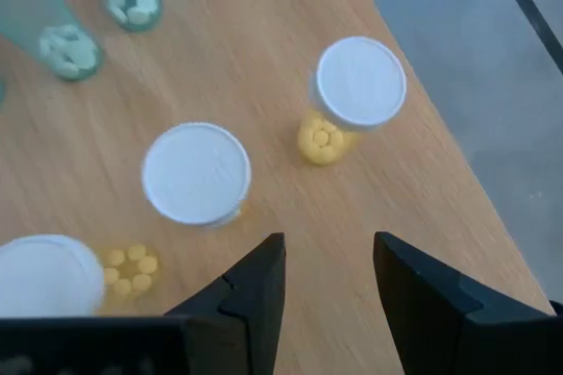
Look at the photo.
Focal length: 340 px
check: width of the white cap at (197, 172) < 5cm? Yes
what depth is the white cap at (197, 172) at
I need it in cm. 8.4cm
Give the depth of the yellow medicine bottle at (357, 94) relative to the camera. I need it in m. 0.093m
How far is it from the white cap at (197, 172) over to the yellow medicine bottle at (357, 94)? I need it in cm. 4.8cm
